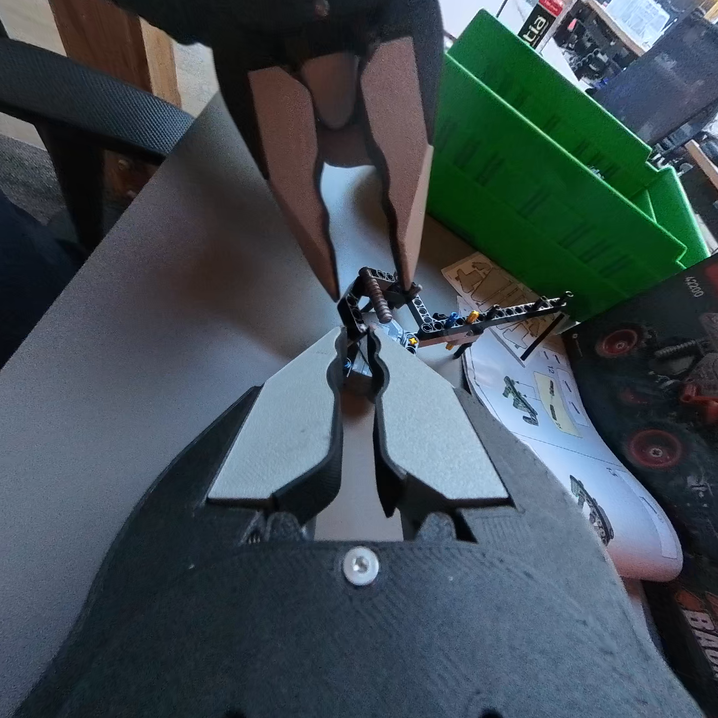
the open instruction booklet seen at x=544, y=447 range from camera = 19 cm.
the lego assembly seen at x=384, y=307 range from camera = 16 cm.
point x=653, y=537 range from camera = 18 cm.
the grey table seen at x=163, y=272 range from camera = 17 cm.
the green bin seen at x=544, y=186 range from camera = 24 cm.
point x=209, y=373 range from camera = 16 cm.
